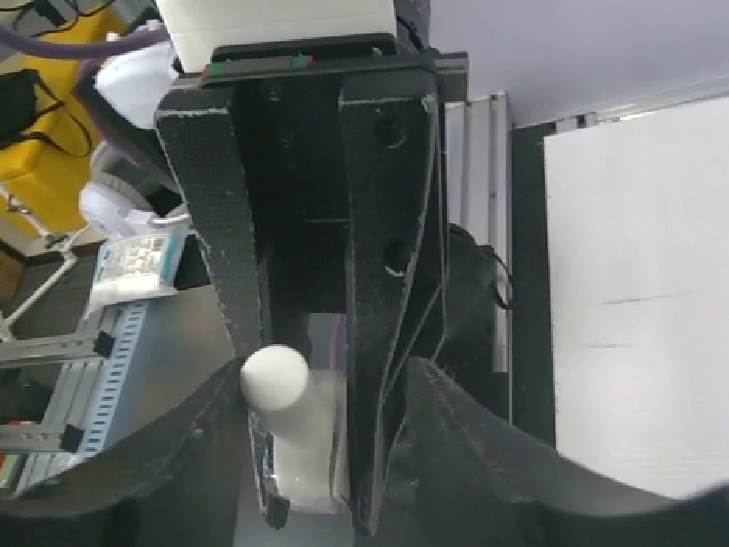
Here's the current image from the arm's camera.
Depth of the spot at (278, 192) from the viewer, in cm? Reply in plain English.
It's 17.7 centimeters away.
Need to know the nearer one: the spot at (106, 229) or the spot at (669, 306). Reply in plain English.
The spot at (669, 306), by the look of it.
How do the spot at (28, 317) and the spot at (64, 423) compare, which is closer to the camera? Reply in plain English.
It looks like the spot at (64, 423) is nearer.
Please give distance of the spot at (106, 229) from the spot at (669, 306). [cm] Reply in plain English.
Estimated: 64.4 centimeters.
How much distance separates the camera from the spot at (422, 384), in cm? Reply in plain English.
It's roughly 13.1 centimeters from the lens.
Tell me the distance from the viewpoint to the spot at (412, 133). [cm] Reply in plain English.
14.5 centimeters.
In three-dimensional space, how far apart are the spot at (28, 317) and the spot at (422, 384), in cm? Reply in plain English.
Just about 259.3 centimeters.
